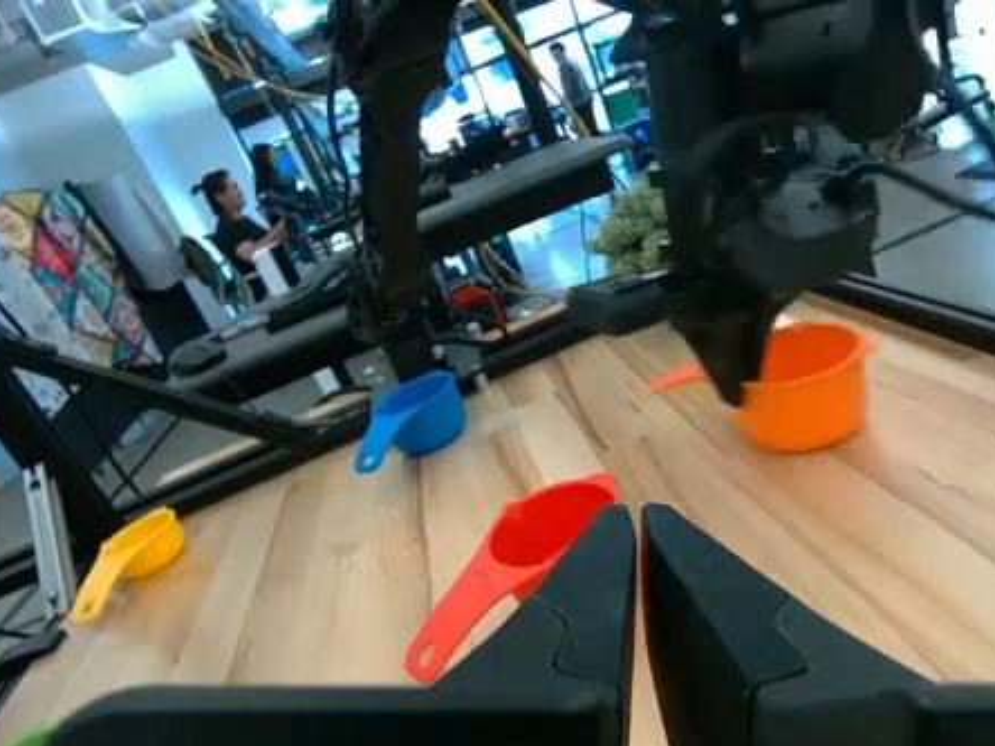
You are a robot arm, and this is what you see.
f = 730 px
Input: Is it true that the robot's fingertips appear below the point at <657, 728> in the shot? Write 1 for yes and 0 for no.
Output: 0.
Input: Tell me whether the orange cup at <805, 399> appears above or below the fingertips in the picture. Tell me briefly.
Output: The orange cup at <805, 399> appears above the fingertips in the picture.
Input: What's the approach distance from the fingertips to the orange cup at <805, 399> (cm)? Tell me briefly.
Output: About 30.2 cm.
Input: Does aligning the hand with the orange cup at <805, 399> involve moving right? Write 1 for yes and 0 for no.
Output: 1
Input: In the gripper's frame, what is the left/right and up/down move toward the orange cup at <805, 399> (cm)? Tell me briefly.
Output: The gripper should go 12.5 cm right and 8.9 cm down.
